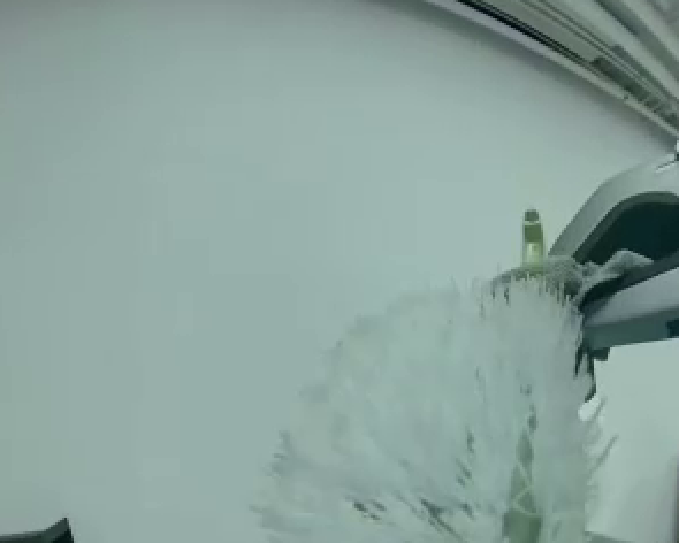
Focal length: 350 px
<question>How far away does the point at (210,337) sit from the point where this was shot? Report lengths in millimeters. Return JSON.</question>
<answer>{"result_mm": 605}</answer>
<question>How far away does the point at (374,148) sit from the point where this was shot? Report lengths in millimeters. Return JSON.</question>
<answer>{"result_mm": 868}</answer>
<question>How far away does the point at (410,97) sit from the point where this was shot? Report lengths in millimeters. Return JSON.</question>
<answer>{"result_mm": 979}</answer>
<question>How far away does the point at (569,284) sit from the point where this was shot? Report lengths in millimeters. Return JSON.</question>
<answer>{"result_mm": 137}</answer>
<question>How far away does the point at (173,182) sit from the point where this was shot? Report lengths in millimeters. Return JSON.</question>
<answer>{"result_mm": 696}</answer>
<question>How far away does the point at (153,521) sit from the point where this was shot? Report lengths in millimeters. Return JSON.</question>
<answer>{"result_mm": 459}</answer>
